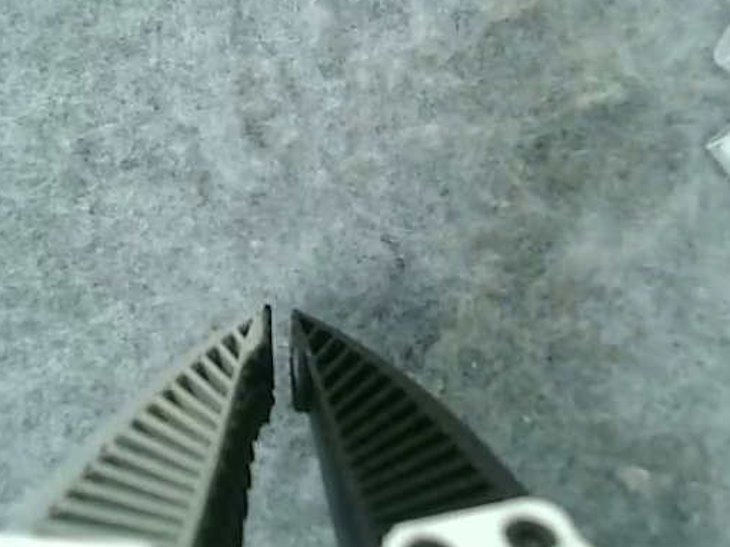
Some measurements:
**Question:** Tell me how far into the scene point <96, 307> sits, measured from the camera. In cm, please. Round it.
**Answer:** 15cm.

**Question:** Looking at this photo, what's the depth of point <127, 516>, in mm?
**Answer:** 85mm.

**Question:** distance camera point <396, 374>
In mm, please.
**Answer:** 114mm.

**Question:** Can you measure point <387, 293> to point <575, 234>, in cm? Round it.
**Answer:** 5cm.

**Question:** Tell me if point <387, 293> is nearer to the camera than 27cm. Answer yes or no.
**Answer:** Yes.

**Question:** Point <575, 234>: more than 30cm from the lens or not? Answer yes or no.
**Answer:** No.

